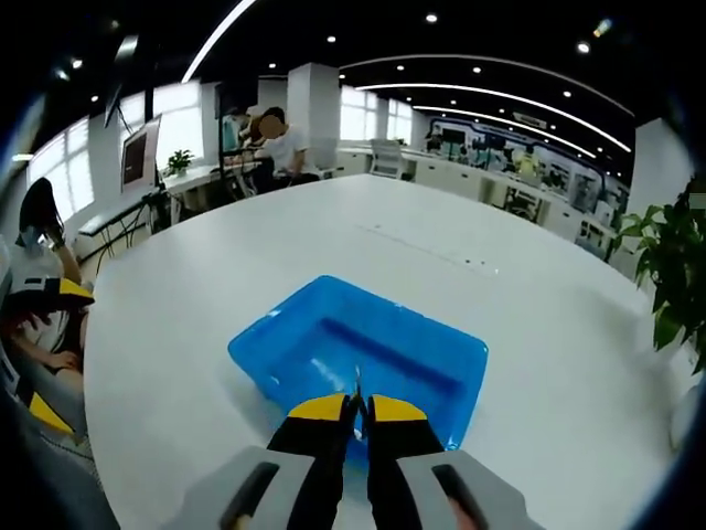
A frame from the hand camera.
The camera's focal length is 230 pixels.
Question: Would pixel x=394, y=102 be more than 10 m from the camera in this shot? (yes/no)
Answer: No.

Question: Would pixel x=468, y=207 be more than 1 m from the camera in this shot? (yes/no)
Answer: No.

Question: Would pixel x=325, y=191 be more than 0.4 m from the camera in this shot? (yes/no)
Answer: Yes.

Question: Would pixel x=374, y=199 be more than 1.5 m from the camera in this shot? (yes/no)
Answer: No.

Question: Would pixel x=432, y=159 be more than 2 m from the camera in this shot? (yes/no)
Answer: Yes.

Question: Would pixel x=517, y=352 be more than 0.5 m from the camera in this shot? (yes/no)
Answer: No.

